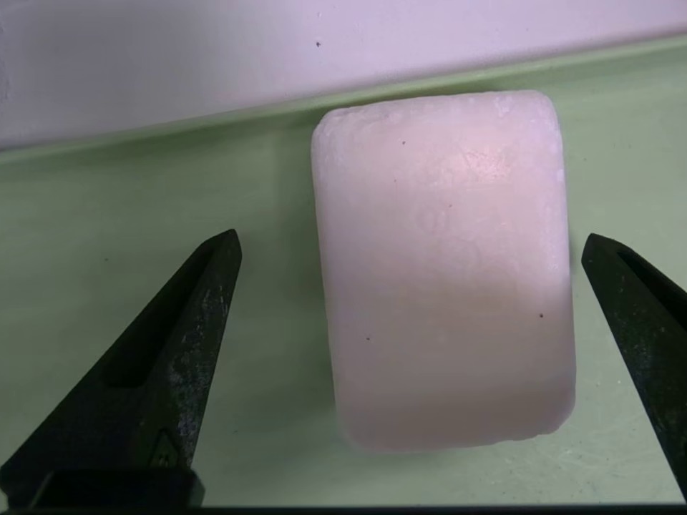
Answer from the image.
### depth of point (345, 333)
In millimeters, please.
I'd say 111mm.

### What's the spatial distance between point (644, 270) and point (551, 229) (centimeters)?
2.2cm

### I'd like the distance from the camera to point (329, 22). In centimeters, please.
13.7cm, roughly.

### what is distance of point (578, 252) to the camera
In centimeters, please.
Its depth is about 13.6cm.

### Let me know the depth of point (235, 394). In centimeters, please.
Approximately 14.1cm.

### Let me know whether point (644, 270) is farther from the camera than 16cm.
Nope

